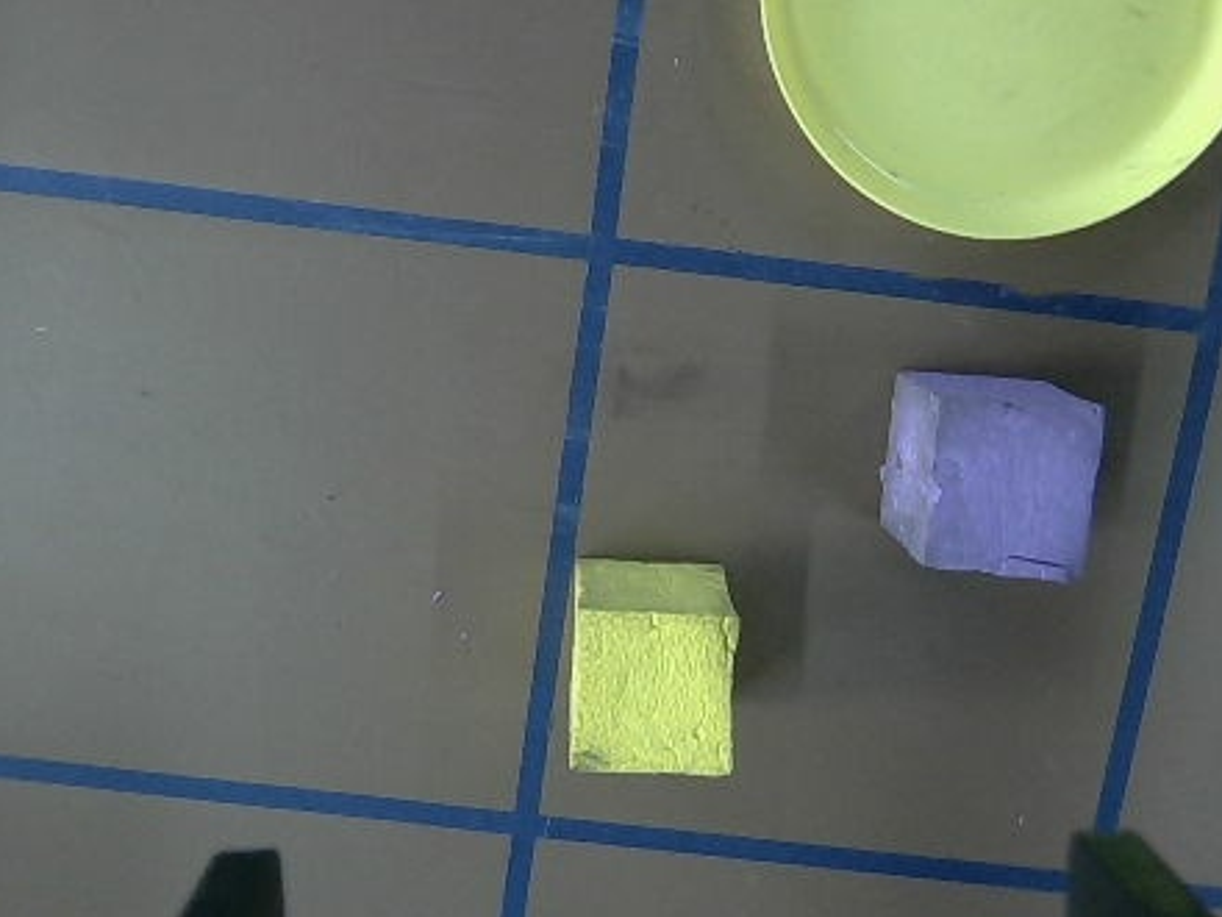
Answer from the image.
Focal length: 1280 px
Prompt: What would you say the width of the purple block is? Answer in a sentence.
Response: I'd estimate 7.4 cm.

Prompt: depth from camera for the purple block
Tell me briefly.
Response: 43.7 cm.

